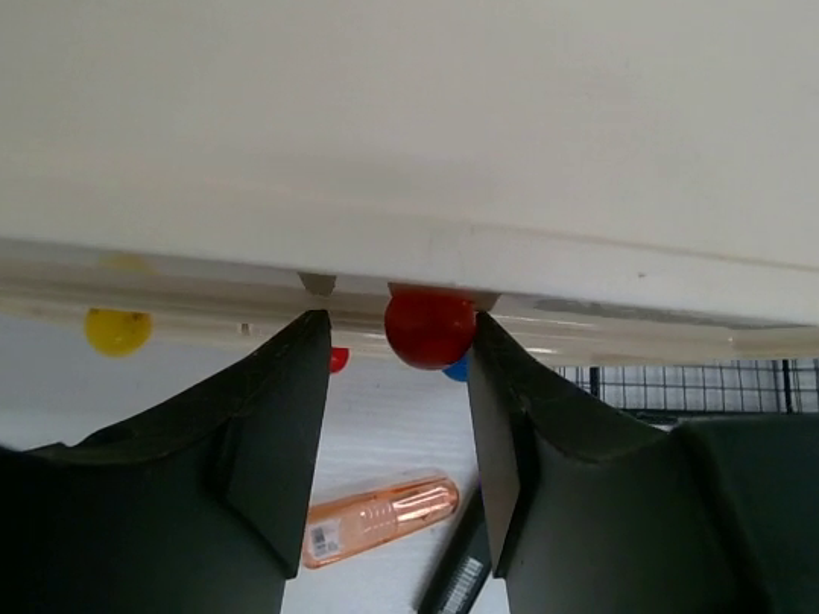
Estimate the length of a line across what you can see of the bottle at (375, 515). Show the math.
True span ~ 2.6 cm
Edge pixels: (367, 492), (386, 541)
Apparent span = sqrt((386 - 367)**2 + (541 - 492)**2) = 53 px
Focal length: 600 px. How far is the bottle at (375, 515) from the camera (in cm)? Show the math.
Depth = focal length * true span / apparent span = 600 * 2.6 / 53 = 29.4 cm
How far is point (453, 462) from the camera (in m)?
0.32
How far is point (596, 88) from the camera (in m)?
0.10
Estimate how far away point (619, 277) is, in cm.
9.3
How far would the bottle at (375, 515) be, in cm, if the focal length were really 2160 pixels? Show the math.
Depth = focal length * true span / apparent span = 2160 * 2.6 / 53 = 106.0 cm
